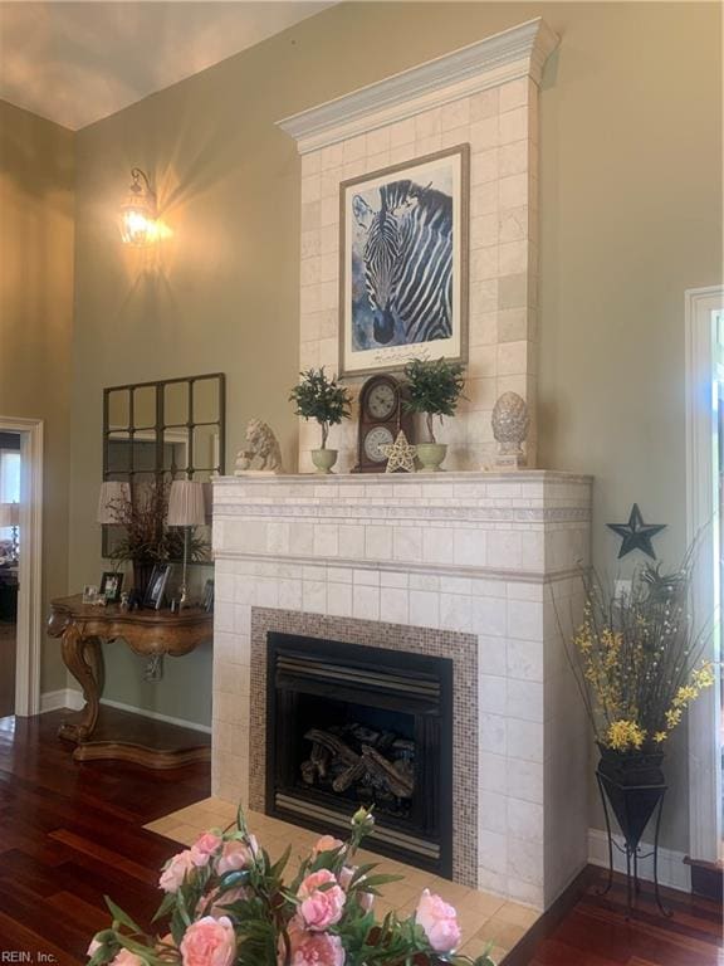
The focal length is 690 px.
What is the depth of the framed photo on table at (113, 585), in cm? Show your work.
Edge pixels: (111, 571), (111, 603)
Actual span ~ 20.6 cm
Apparent span = 603 - 571 = 32 px
Distance from the camera = focal length * actual span / apparent span = 690 * 20.6 / 32 = 444.2 cm
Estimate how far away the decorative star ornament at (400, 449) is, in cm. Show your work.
Edge pixels: (400, 430), (400, 472)
Actual span ~ 19.1 cm
Apparent span = 472 - 430 = 42 px
Distance from the camera = focal length * actual span / apparent span = 690 * 19.1 / 42 = 313.8 cm
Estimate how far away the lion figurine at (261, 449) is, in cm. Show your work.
Edge pixels: (257, 419), (257, 472)
Actual span ~ 27.2 cm
Apparent span = 472 - 419 = 53 px
Distance from the camera = focal length * actual span / apparent span = 690 * 27.2 / 53 = 354.1 cm
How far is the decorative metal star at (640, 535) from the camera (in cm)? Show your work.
Edge pixels: (606, 526), (666, 526)
Actual span ~ 24.9 cm
Apparent span = 666 - 606 = 60 px
Distance from the camera = focal length * actual span / apparent span = 690 * 24.9 / 60 = 286.4 cm
